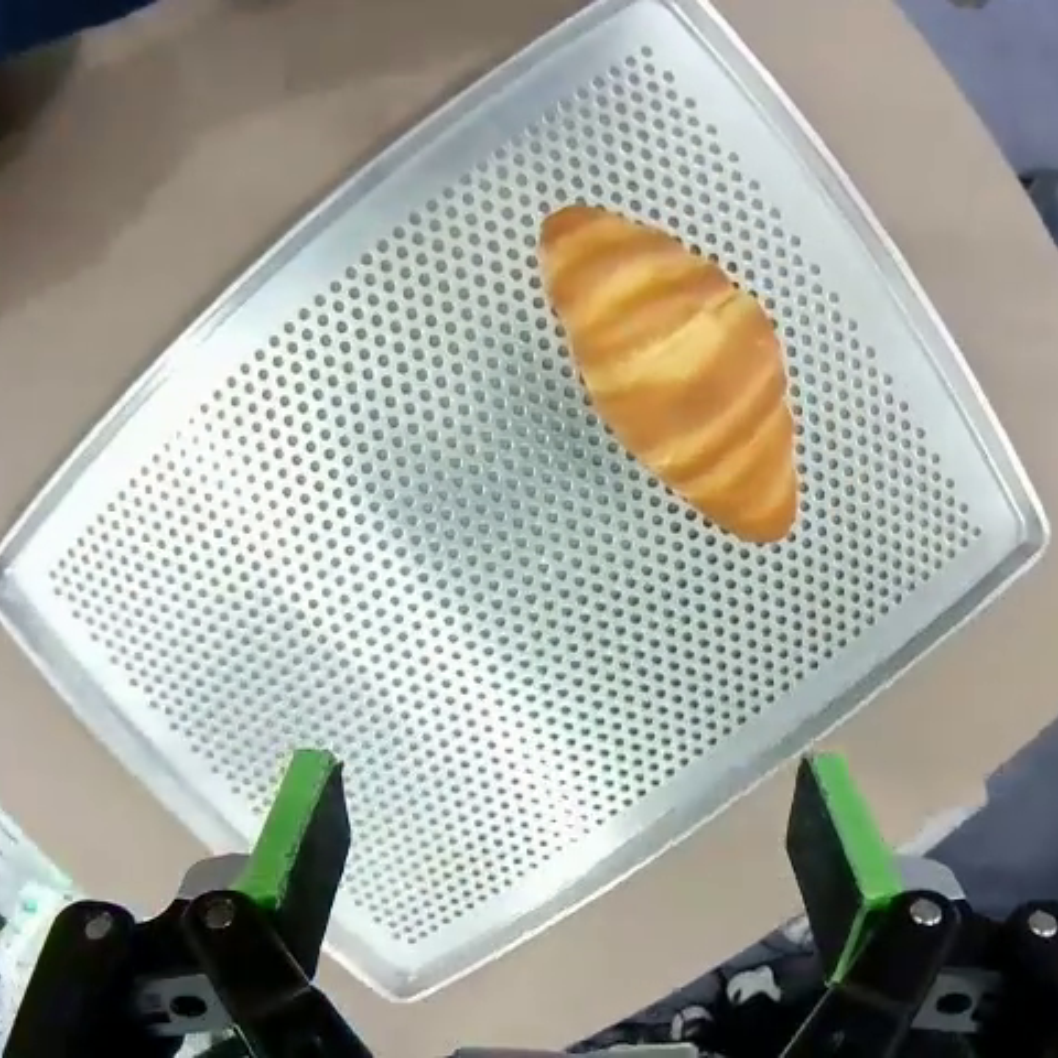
The span of the golden croissant seen at <675, 371> along its longest direction is 13.1 cm.
The width across the golden croissant seen at <675, 371> works out to 7.0 cm.
The scene depth at the perforated metal tray seen at <413, 660> is 33.2 cm.
